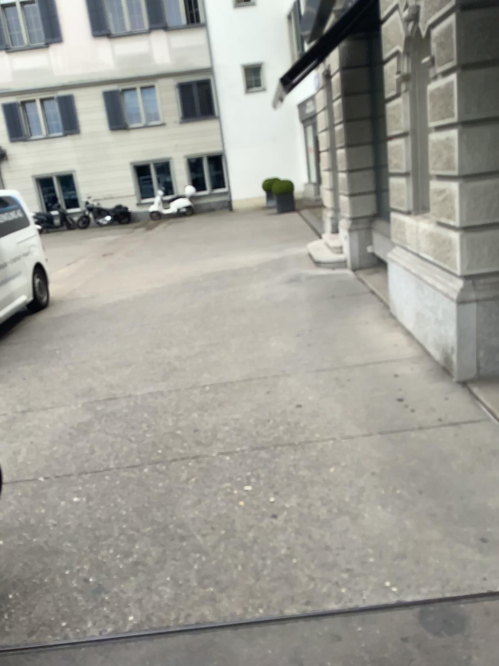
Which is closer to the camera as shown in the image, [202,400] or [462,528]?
[462,528]

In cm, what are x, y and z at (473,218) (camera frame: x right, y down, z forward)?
(142, -68, 343)

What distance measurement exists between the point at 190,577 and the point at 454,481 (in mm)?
1382

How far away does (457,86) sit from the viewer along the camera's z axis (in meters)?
3.31

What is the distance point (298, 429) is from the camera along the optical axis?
352 centimetres

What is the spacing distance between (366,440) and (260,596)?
1.32 metres

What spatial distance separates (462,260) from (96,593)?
2.82 metres

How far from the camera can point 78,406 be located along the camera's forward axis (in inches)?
176

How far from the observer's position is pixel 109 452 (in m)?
3.59

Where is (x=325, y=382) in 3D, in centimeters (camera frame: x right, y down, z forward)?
(59, 44, 421)

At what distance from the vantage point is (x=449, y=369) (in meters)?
3.88

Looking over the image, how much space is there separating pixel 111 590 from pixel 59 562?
0.39 m

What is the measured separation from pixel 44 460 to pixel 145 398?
101 centimetres

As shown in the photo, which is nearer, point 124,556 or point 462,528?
point 462,528

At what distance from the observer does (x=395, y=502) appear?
2646 mm

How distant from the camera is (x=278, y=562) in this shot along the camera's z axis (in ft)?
7.81

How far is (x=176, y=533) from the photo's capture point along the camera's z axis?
2.67 metres

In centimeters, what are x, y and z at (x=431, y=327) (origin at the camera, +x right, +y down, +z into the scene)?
(143, 2, 425)

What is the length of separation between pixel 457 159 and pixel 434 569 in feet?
7.95

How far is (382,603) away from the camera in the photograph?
6.77ft

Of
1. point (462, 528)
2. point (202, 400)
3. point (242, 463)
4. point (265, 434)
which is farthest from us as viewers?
point (202, 400)

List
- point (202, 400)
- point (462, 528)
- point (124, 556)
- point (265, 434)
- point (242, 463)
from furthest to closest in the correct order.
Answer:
point (202, 400), point (265, 434), point (242, 463), point (124, 556), point (462, 528)
